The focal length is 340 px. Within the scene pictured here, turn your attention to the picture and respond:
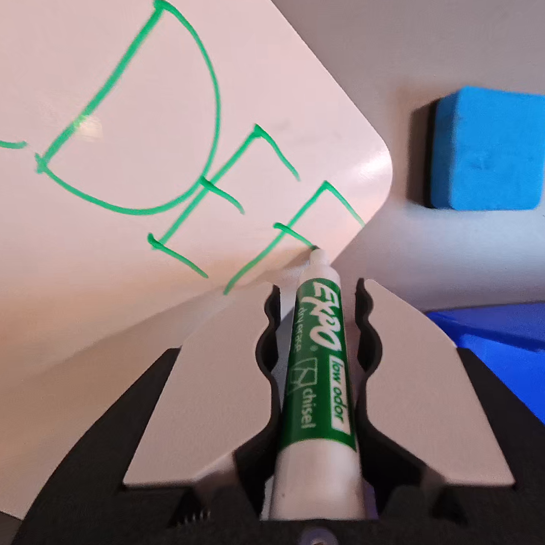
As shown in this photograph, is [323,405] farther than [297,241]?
No

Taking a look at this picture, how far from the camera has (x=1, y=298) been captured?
14.6cm

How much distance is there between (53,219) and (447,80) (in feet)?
0.577

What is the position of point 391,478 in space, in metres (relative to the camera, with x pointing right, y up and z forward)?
(0.025, -0.042, 0.063)

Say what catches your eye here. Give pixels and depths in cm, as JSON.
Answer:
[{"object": "blue eraser", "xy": [490, 154], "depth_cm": 14.5}]

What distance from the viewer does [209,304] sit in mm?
156

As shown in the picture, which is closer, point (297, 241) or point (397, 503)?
point (397, 503)

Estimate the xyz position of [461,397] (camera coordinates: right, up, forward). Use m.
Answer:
(0.044, -0.029, 0.070)

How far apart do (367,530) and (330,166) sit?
0.139 m

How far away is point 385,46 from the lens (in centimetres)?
15.3

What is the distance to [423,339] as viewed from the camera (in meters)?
0.090

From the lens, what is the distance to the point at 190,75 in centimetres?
14.5

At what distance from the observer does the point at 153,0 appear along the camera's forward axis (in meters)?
0.140

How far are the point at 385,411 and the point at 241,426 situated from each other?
0.102ft

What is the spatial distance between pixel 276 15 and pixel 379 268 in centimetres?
11.1

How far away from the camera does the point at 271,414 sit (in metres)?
0.072

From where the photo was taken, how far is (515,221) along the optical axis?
17.3 centimetres
